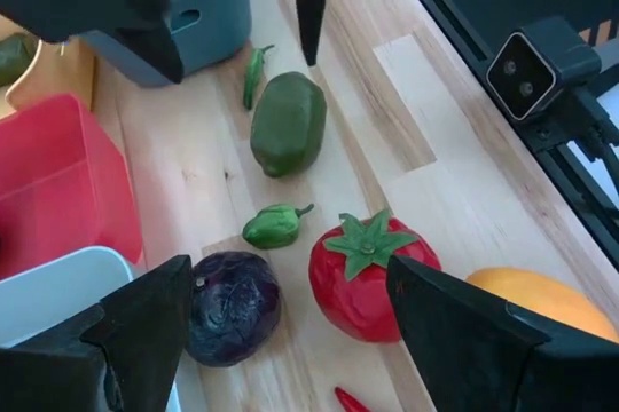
Prompt: In a horizontally flipped copy of this image, which side of the red tomato at (355, 247) would the dark purple vegetable at (235, 299) be on, left or right?
Response: Right.

Prompt: If x-coordinates increased from the right edge toward the left edge, would the red tomato at (355, 247) have a lower x-coordinate than the dark purple vegetable at (235, 299)?
Response: Yes.

